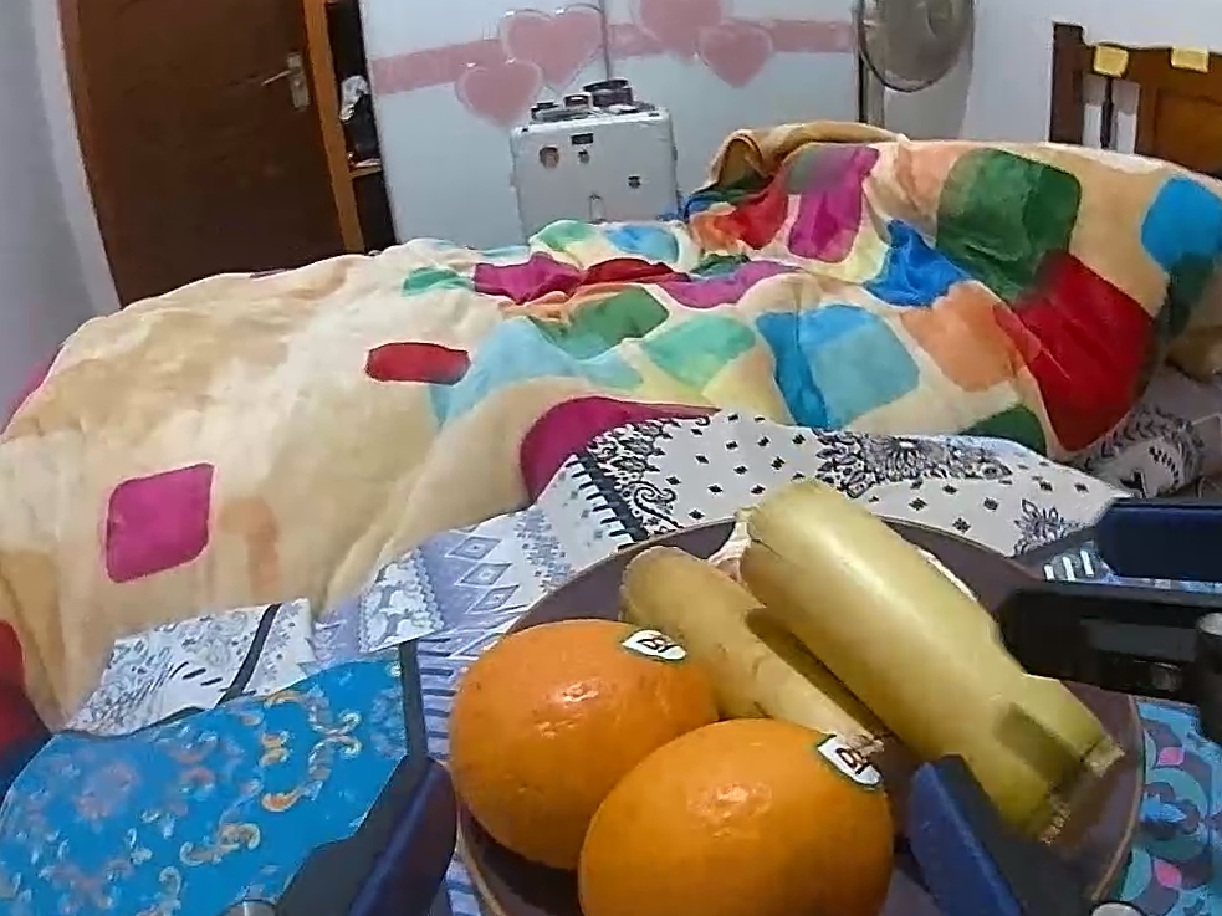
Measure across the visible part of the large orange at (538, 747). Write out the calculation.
Physical size ≈ 6.0 cm
Edge pixels: (473, 816), (650, 631)
Apparent size = √((650 - 473)² + (816 - 631)²) = 256 px
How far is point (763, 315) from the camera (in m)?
0.579
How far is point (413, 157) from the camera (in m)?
1.664
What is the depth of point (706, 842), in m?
0.122
